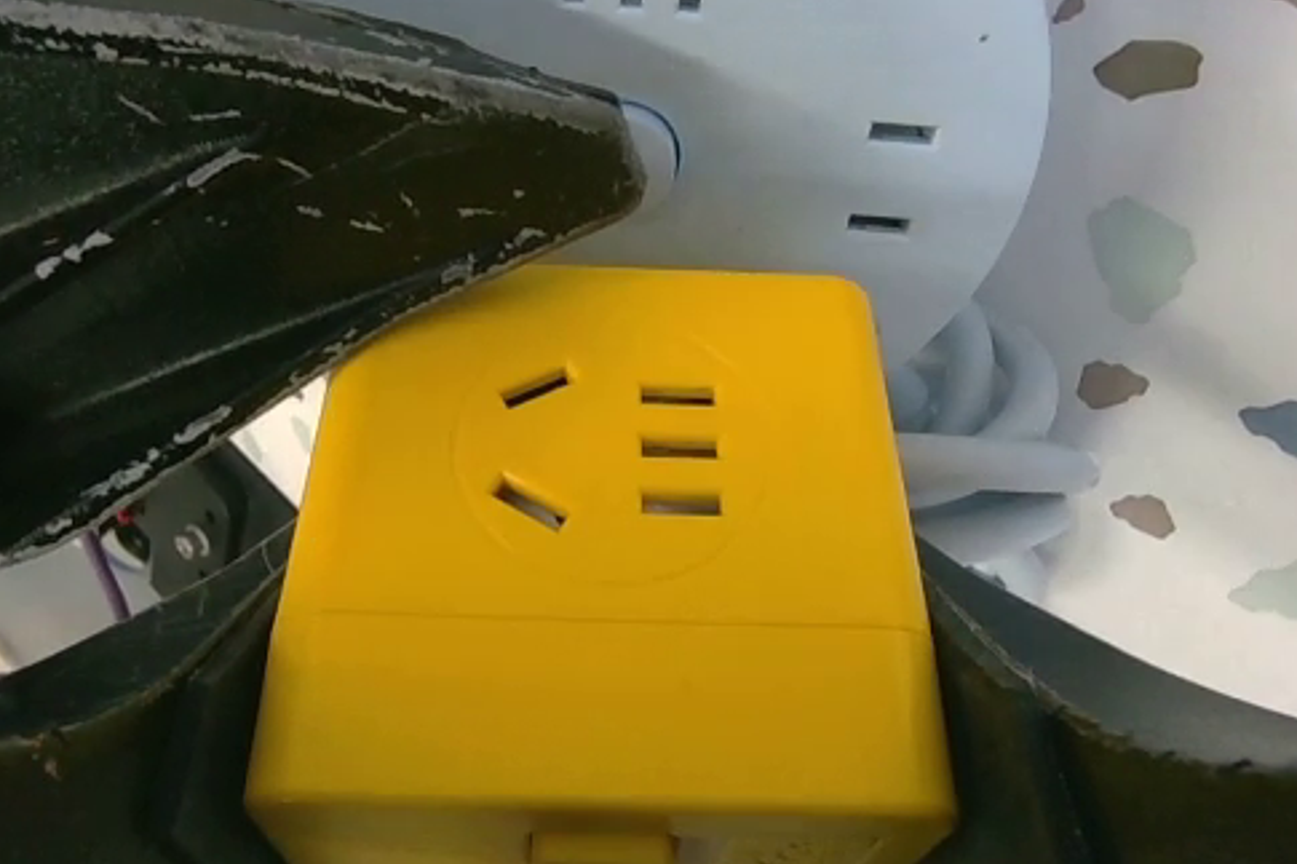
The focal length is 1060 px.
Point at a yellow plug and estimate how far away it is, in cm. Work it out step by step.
Location: (600, 530)
Edges: (281, 599), (925, 614)
Span in pixels = sqrt((925 - 281)^2 + (614 - 599)^2) = 644 px
Physical span: about 5.7 cm
Depth = focal length * physical span / span in pixels = 1060 * 5.7 / 644 = 9.4 cm
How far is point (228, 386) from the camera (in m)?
0.101
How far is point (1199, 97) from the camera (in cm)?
14.8
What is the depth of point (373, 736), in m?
0.086
